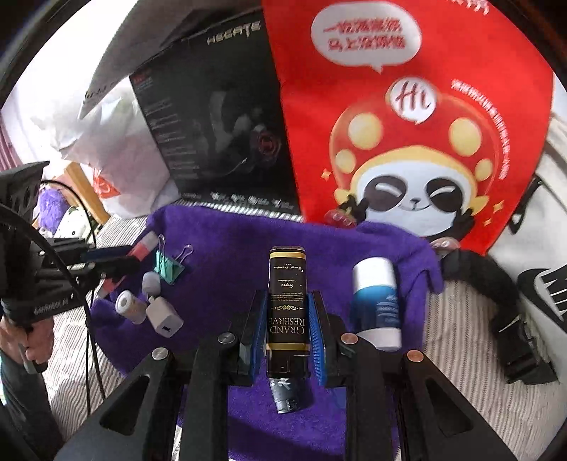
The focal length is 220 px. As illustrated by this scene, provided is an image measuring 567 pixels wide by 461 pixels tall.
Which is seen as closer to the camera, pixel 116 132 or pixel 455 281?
pixel 455 281

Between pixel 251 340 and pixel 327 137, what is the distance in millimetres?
153

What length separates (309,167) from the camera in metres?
0.19

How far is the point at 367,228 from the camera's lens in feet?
0.63

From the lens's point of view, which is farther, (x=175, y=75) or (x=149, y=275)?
(x=149, y=275)

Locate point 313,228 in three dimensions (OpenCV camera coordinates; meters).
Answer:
(0.024, -0.011, 0.204)

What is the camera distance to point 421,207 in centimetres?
16.5

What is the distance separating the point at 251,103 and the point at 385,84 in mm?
119

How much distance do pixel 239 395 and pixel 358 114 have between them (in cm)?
23.9

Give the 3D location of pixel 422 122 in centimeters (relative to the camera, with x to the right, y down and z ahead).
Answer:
(9.6, -8.3, 11.6)

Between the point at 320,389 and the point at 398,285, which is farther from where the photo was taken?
the point at 398,285

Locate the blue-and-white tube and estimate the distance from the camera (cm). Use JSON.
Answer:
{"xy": [376, 301], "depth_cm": 14.7}

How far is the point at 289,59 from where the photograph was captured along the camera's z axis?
0.386ft

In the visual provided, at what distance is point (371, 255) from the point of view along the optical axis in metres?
0.19

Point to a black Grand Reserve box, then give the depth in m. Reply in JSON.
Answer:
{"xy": [287, 305], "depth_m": 0.114}

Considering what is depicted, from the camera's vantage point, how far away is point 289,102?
148 millimetres

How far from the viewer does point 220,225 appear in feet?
0.80

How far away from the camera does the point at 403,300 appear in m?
0.16

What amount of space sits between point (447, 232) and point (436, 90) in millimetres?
133
